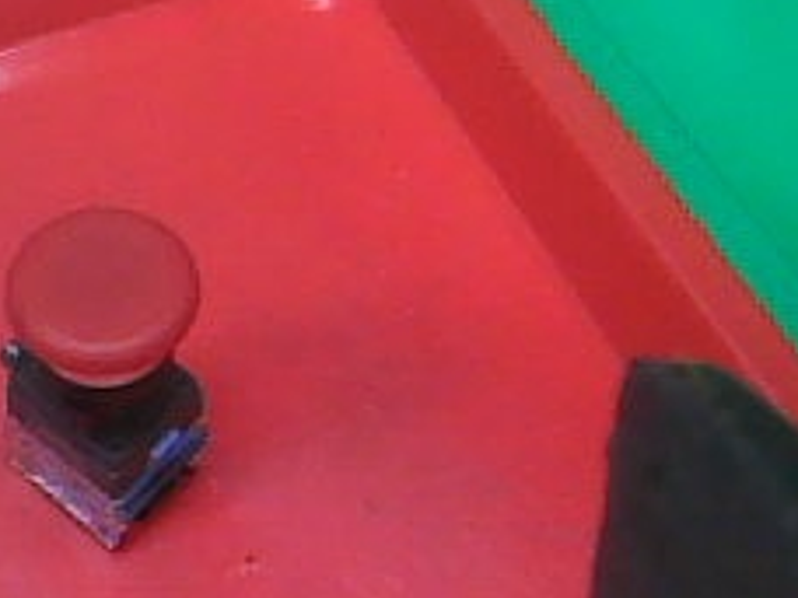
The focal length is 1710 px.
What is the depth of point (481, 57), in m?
0.454
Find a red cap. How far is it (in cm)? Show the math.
Location: (99, 288)
Endpoints: (30, 239), (173, 346)
Span in pixels = sqrt((173 - 30)^2 + (346 - 239)^2) = 179 px
Real span ≈ 3.6 cm
Depth = focal length * real span / span in pixels = 1710 * 3.6 / 179 = 34.4 cm
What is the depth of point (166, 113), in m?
0.462
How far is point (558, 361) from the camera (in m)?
0.417
